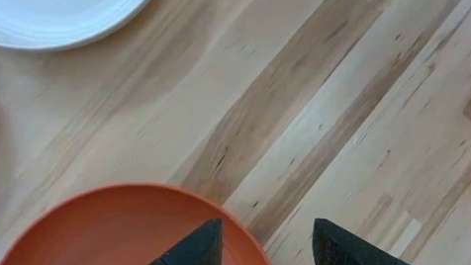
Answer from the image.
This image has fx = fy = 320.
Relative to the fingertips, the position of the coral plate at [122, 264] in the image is lower.
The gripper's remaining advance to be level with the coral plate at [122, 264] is 0.103 metres.
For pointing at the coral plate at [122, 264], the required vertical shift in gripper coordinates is down.
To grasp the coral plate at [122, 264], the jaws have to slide left.
